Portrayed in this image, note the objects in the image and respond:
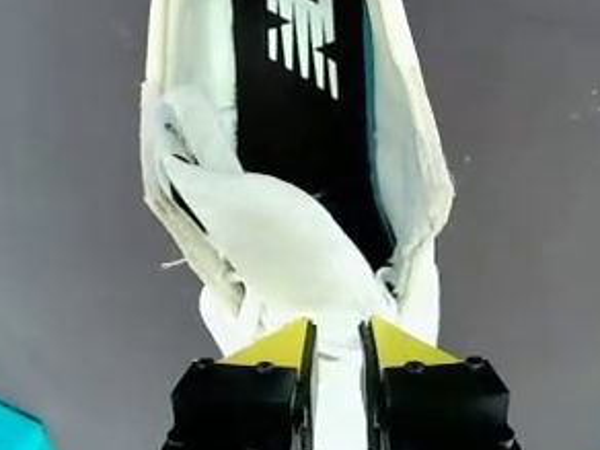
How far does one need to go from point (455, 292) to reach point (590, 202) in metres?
0.090

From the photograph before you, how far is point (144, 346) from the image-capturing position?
254 mm

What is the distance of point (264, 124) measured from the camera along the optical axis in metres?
0.171

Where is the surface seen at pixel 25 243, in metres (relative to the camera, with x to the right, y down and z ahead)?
(-0.181, 0.019, 0.247)

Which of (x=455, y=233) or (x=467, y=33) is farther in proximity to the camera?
(x=455, y=233)

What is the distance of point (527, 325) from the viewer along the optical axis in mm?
223

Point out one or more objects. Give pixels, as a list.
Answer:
- white tongue (245,235)

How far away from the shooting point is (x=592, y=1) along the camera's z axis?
0.167m

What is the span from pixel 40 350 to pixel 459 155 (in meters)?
0.309

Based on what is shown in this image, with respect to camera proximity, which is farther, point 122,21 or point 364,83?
point 122,21

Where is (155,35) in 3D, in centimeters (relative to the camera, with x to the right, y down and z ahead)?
(-4.8, -5.9, 12.5)

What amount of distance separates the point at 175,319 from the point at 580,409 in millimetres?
273

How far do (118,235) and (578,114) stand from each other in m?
0.259

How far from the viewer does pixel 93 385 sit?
0.273 m

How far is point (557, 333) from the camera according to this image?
0.730 feet

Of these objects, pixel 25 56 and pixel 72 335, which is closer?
pixel 25 56

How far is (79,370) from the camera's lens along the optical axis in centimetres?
27.1

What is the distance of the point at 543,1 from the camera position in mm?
171
